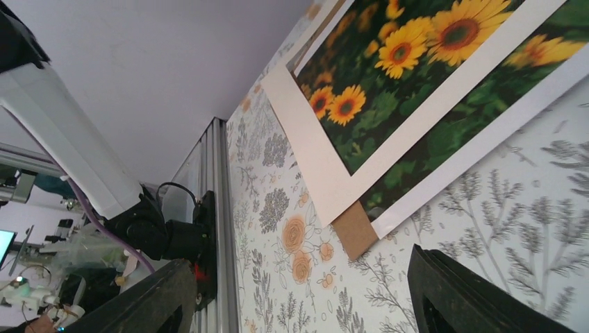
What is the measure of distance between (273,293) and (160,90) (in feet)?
1.586

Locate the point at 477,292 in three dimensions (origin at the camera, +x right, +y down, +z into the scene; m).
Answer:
(0.039, 0.026, 0.063)

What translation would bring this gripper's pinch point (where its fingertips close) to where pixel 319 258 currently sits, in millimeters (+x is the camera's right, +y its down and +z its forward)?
(21, 53, 196)

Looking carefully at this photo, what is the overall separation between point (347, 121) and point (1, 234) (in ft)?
13.205

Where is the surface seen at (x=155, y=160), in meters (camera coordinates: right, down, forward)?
(-0.350, -0.021, 0.744)

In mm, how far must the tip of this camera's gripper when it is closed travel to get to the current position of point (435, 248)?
147

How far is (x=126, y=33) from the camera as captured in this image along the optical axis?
0.522 m

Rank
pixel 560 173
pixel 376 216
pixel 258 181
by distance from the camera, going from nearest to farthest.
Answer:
pixel 560 173 < pixel 376 216 < pixel 258 181

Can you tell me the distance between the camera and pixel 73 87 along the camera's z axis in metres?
0.565

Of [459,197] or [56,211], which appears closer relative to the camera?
[459,197]

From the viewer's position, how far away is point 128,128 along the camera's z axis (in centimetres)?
66.0

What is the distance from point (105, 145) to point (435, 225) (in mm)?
396

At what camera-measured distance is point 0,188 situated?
0.781 metres

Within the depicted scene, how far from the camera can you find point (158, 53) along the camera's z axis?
1.827 feet

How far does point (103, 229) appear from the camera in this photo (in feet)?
1.311

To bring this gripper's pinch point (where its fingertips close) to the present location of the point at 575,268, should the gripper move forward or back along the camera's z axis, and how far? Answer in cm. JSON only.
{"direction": "forward", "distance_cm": 5.3}

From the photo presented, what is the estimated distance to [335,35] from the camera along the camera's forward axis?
0.387m

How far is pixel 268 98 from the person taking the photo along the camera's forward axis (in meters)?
0.475

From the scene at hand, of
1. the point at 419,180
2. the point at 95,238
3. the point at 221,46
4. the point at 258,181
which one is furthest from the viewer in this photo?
the point at 95,238

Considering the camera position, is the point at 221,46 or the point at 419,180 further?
the point at 221,46

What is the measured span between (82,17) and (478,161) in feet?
2.013

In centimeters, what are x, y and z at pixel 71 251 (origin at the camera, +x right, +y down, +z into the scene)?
(-62.5, 22.9, 82.1)

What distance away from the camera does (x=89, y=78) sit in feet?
1.848

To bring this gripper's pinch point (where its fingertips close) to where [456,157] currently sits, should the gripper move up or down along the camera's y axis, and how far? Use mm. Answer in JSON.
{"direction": "up", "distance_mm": 42}

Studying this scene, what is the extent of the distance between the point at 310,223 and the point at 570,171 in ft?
0.703

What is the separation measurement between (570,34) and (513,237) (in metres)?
0.128

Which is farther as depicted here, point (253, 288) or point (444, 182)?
point (253, 288)
